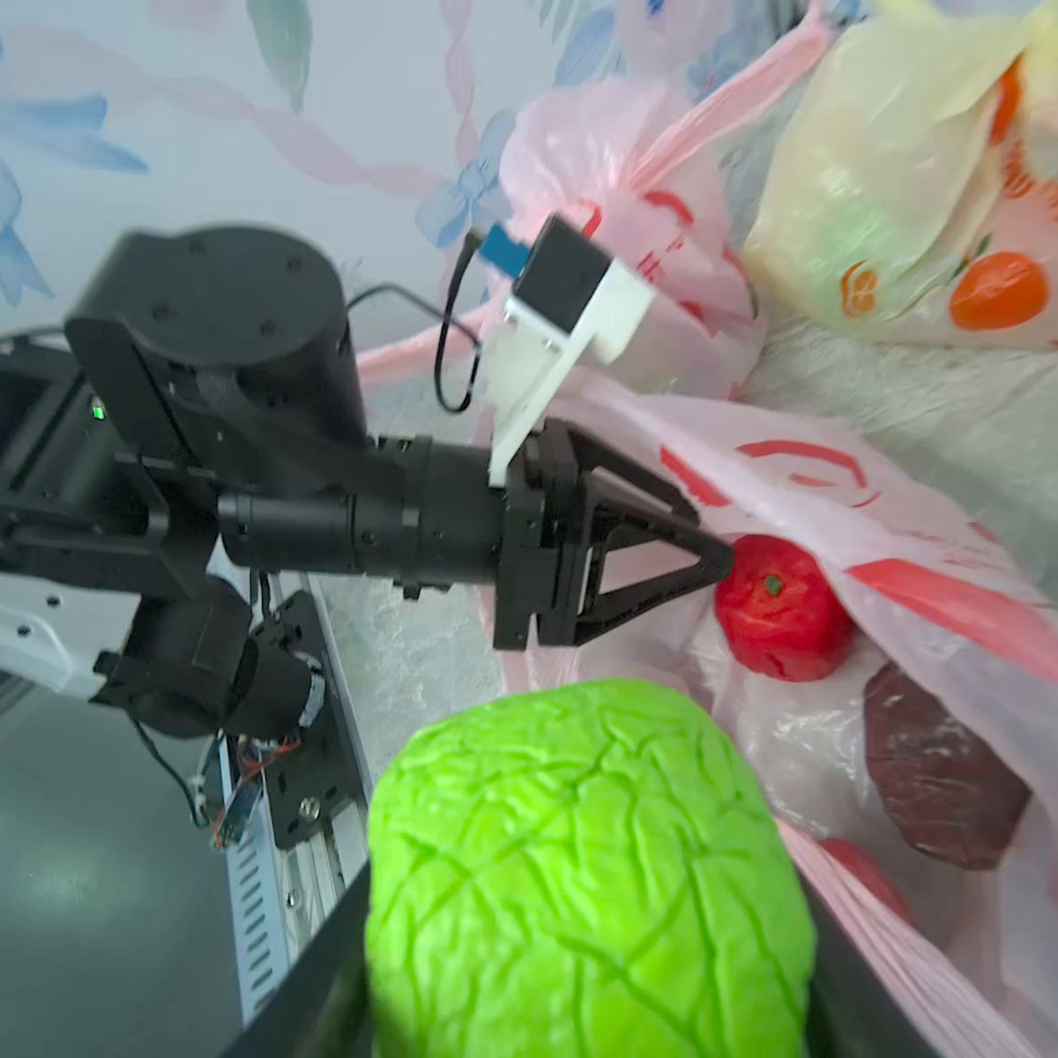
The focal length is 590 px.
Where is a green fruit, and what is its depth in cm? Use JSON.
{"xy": [592, 920], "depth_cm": 5.8}
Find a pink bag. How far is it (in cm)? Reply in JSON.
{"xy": [610, 160], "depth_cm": 36.4}
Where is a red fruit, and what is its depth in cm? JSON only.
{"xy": [786, 622], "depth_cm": 27.6}
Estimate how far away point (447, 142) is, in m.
0.59
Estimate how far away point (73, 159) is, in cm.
48.2
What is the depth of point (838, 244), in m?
0.37
